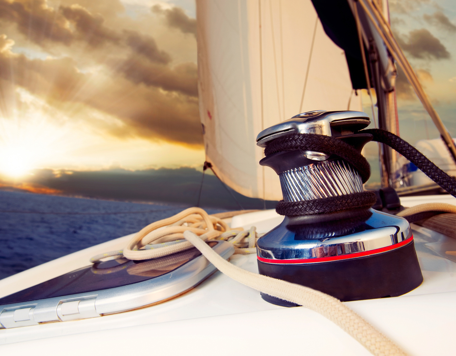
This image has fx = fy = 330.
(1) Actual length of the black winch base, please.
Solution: 14.0 centimeters
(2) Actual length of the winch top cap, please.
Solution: 10.7 centimeters
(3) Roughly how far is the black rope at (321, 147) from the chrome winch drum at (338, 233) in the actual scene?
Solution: 8.0 centimeters
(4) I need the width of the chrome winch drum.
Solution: 13.8 centimeters
